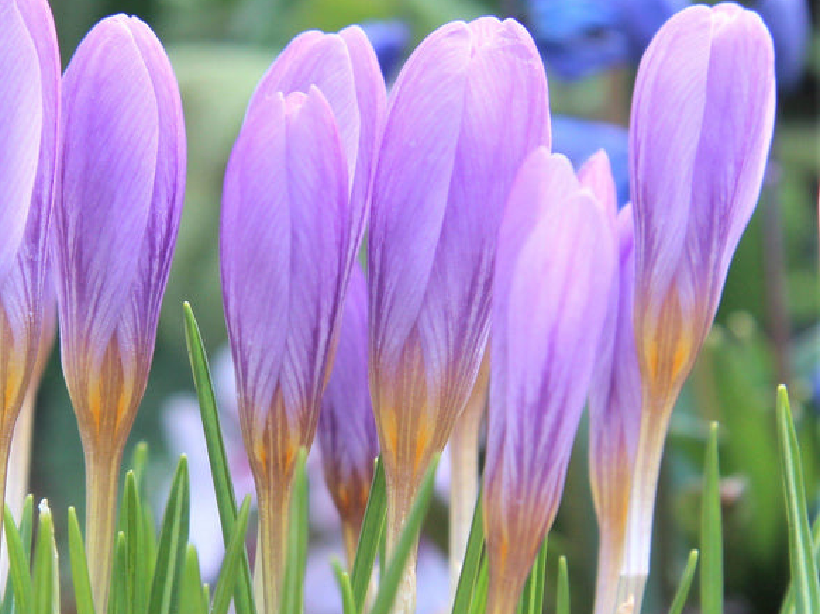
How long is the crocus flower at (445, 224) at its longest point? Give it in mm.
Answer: 46 mm.
